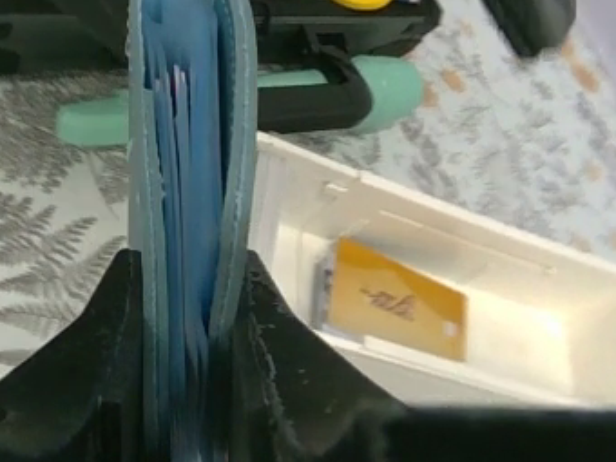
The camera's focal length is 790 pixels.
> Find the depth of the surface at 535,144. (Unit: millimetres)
611
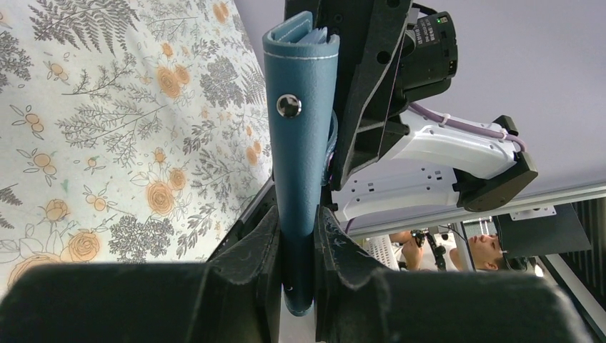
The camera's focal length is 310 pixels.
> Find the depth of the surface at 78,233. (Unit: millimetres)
273
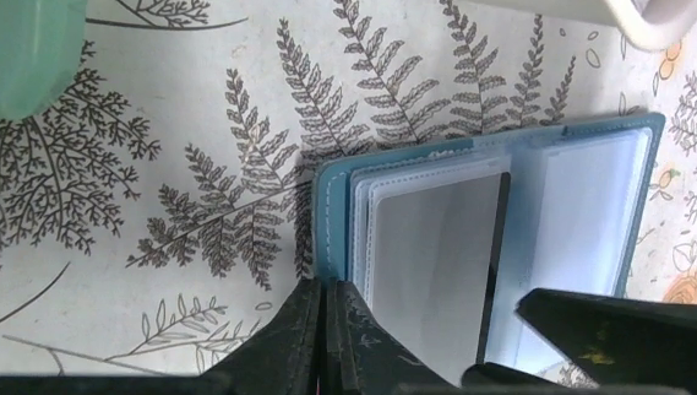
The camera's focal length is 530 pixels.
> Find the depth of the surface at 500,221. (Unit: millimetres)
182
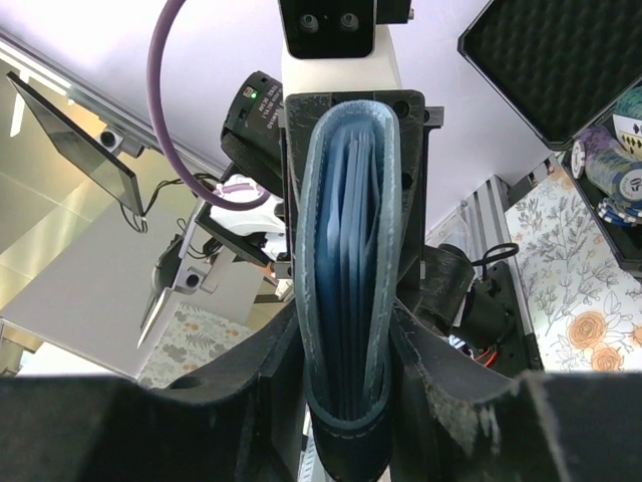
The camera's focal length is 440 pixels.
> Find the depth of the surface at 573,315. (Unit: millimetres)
425
